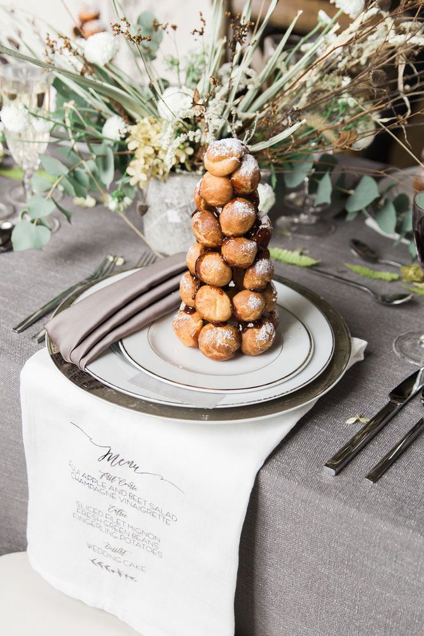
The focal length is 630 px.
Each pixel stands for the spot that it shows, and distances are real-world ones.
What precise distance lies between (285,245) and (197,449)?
2.10 feet

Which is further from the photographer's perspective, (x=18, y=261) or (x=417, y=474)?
(x=18, y=261)

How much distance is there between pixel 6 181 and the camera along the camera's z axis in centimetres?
145

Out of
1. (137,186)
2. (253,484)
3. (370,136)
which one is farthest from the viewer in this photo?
(137,186)

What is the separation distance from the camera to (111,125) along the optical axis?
1101 millimetres

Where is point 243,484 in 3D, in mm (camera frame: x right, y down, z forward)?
(33, 177, 673)

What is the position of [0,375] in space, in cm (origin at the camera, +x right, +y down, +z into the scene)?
(-29, 8, 86)

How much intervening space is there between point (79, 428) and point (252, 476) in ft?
0.74

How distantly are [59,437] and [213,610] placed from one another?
27cm

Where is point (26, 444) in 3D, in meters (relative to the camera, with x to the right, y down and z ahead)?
(-0.24, 0.16, 0.82)

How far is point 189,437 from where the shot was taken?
706 millimetres

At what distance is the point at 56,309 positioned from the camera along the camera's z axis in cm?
87

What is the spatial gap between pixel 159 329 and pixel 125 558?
0.29 meters

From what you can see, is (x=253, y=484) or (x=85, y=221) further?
(x=85, y=221)

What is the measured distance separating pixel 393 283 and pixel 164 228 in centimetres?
42

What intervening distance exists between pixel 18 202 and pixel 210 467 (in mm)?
883

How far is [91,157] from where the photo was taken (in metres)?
1.16

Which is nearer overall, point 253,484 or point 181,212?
point 253,484

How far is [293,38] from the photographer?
1.36m

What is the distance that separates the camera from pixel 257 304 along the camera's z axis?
77 centimetres

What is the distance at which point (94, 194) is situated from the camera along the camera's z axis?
1395mm

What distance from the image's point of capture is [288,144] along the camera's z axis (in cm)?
109

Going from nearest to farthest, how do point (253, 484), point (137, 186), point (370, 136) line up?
point (253, 484)
point (370, 136)
point (137, 186)
